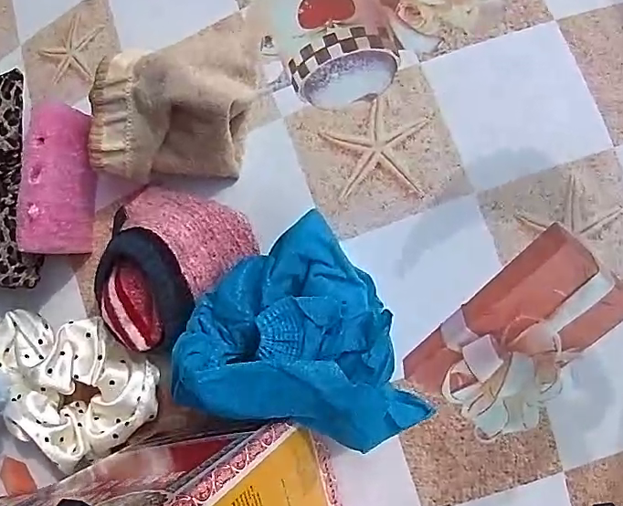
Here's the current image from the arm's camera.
| the spot at pixel [171, 60] z distance from camera (m) | 0.22 |
| camera-to-spot at pixel [290, 65] distance (m) | 0.25 |
| the spot at pixel [622, 395] distance from the spot at pixel [207, 158] (m) | 0.20 |
| depth order the spot at pixel [48, 392] vs the spot at pixel [226, 288] - farther | spot at pixel [48, 392] |
| camera-to-spot at pixel [622, 395] distance (m) | 0.21 |
